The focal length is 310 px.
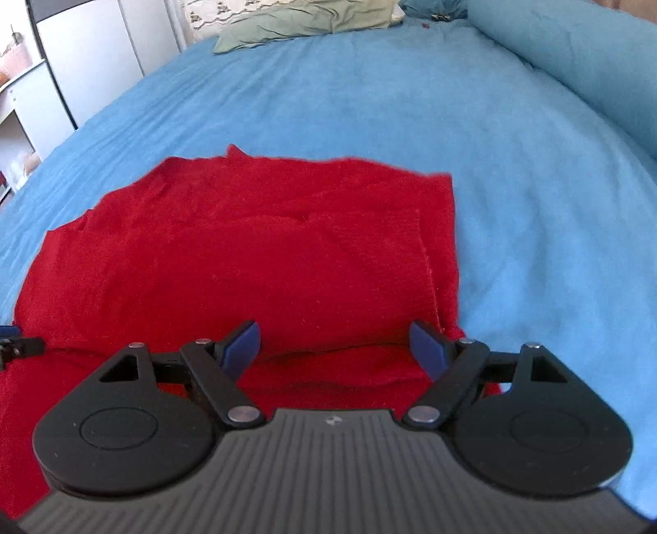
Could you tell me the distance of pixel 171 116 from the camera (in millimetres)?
425

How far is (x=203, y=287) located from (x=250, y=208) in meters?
0.073

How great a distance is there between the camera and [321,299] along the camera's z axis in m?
0.140

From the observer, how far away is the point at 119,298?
0.162 meters

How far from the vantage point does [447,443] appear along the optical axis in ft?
0.161

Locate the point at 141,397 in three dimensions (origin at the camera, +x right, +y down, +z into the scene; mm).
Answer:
(-45, 32, 56)

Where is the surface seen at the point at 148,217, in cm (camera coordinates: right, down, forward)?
(-15.5, -3.6, 21.9)

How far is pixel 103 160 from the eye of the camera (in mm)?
361

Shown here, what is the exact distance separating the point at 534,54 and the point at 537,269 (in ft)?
1.758

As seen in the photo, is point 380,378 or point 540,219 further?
point 540,219

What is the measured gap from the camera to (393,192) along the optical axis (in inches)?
7.24

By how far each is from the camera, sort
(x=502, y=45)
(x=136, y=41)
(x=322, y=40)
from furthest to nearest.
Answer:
1. (x=136, y=41)
2. (x=322, y=40)
3. (x=502, y=45)

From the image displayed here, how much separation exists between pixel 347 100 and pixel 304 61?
28.5cm

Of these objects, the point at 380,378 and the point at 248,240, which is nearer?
the point at 380,378

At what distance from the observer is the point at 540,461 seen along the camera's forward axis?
3.8 centimetres

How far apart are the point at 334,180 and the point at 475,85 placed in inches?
12.54

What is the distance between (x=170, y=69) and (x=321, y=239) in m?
1.026

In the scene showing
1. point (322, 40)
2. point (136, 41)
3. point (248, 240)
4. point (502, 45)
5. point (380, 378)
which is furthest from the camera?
point (136, 41)

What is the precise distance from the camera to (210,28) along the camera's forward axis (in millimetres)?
1053

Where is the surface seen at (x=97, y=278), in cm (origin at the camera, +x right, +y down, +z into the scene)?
(-17.3, 1.3, 17.4)

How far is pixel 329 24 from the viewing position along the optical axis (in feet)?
2.375

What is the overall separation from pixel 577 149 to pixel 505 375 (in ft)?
0.969

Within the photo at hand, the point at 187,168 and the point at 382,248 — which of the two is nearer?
the point at 382,248
